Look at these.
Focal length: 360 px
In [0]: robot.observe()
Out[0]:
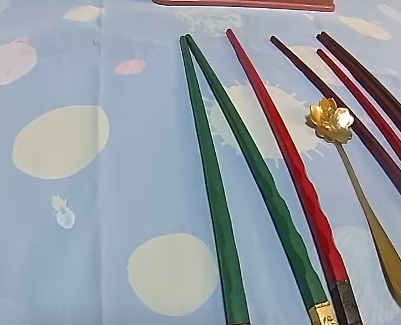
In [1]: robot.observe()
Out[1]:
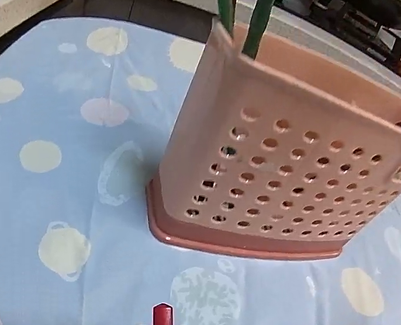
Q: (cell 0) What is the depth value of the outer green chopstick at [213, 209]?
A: Roughly 15.1 cm from the viewpoint.
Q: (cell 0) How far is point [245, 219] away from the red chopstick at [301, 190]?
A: Approximately 3.2 cm.
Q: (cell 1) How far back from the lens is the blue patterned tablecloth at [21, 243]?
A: Roughly 20.4 cm from the viewpoint.
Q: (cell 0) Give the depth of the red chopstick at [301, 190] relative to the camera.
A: It's roughly 16.1 cm from the lens.
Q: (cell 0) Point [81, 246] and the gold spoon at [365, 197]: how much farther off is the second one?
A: By about 3.2 cm.
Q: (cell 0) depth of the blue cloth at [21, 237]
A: That's 13.4 cm.
